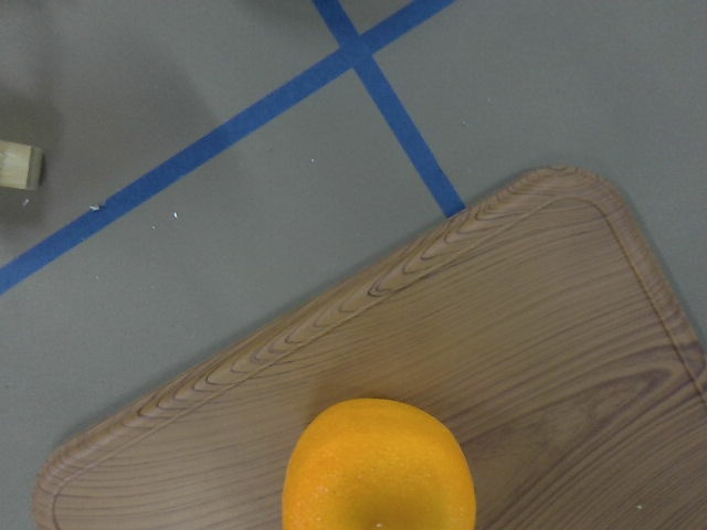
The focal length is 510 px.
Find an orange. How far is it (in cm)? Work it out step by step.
Position in the image: (380, 468)
Endpoints: (287, 463), (467, 463)
Size in pixels = 467 - 287 = 180 px
Real size ≈ 6.8 cm
Depth = focal length · real size / size in pixels = 510 · 6.8 / 180 = 19.3 cm
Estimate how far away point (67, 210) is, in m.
0.230
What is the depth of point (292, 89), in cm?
22.7
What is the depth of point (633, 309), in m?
0.223
